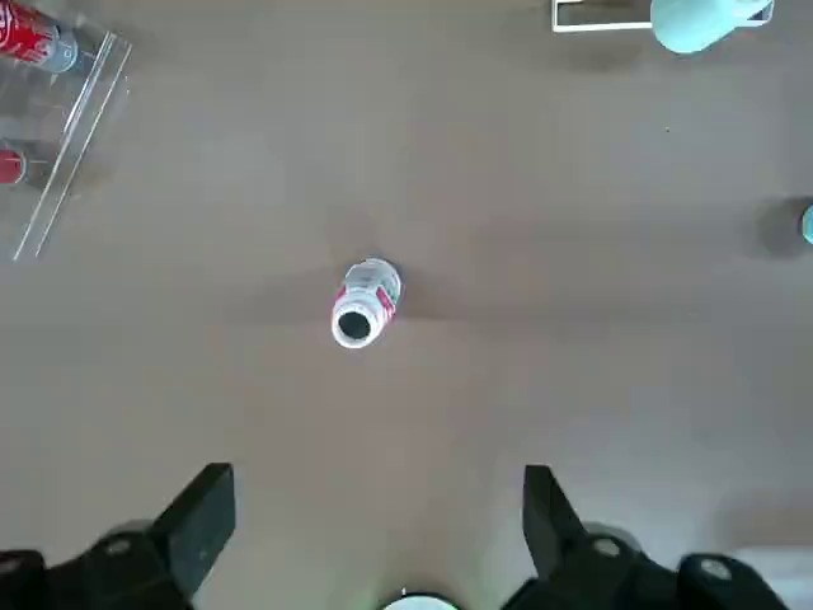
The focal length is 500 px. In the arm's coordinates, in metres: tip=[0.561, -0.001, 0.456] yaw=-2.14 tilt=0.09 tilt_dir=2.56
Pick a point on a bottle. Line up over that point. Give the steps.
Bottle: at (362, 303)
Going straight down, the gripper lands at: (408, 271)
Offset right in the image ≈ -0.038 m
Offset up in the image ≈ -0.004 m
Image right, in the arm's axes = (cos(yaw), sin(yaw)) = (cos(-2.14), sin(-2.14)) = (-0.539, -0.842)
Image up, in the arm's axes = (-sin(yaw), cos(yaw)) = (0.842, -0.539)
Move = offset right × image right + offset up × image up = -0.038 × (-0.539, -0.842) + (-0.004) × (0.842, -0.539) = (0.017, 0.034) m
New position = tip + move = (0.561, -0.001) + (0.017, 0.034) = (0.578, 0.033) m
Length of the move = √(0.017² + 0.034²) = 0.038 m
Lined up already (within 0.02 m)? 0.038 ≥ 0.02, so no
